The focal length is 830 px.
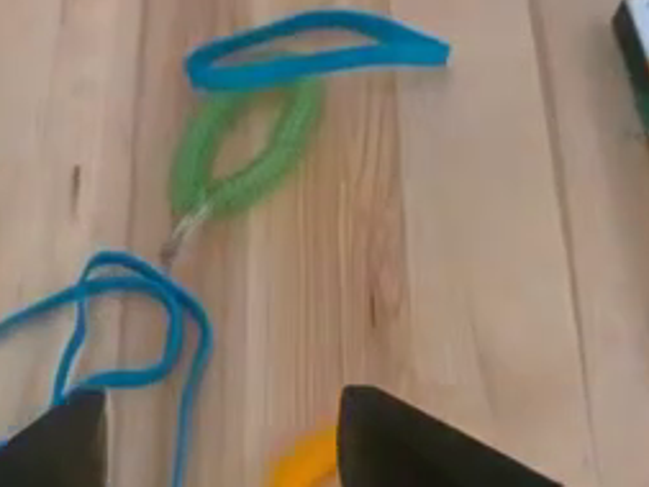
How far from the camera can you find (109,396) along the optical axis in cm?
20.7

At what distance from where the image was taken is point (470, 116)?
261 mm

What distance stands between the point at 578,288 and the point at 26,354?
15.0cm

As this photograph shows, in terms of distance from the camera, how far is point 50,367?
0.681ft

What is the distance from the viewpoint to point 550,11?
0.28 meters

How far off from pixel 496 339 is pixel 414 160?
5.7cm

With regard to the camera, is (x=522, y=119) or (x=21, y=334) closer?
(x=21, y=334)

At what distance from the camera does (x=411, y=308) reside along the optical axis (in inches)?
9.12

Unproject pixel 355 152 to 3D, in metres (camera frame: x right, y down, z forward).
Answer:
(0.008, -0.026, 0.250)

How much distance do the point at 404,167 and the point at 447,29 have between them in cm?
5.3

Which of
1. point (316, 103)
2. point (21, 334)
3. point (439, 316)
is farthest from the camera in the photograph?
point (316, 103)

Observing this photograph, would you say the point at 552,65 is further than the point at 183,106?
Yes

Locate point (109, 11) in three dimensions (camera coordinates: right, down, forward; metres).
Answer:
(-0.069, -0.074, 0.260)

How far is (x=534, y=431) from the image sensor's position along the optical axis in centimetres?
22.2

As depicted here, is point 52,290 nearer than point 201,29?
Yes

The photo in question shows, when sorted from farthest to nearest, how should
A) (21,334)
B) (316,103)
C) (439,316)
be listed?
(316,103) > (439,316) > (21,334)

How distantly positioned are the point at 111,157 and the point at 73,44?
0.04m

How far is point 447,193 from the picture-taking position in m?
0.25

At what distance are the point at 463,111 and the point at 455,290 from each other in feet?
0.19

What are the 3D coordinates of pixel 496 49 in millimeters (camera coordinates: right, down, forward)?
(51, -59, 274)

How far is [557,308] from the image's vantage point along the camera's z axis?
23.9cm

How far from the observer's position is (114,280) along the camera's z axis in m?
0.22

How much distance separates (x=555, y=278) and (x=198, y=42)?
12.5 centimetres
